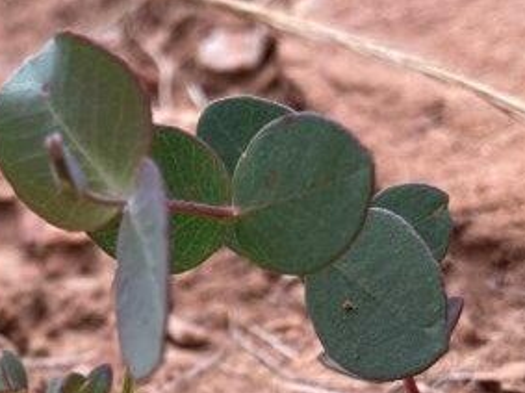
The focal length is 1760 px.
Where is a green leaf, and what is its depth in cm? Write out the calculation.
Pixel: (143, 275)
Opposite edges: (140, 379), (149, 160)
Size in pixels = √((149 − 140)² + (379 − 160)²) = 219 px
Real size ≈ 2.9 cm
Depth = focal length × real size ÷ size in pixels = 1760 × 2.9 ÷ 219 = 23.3 cm
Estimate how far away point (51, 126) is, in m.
0.246
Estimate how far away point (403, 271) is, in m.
0.260
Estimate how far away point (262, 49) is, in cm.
44.8
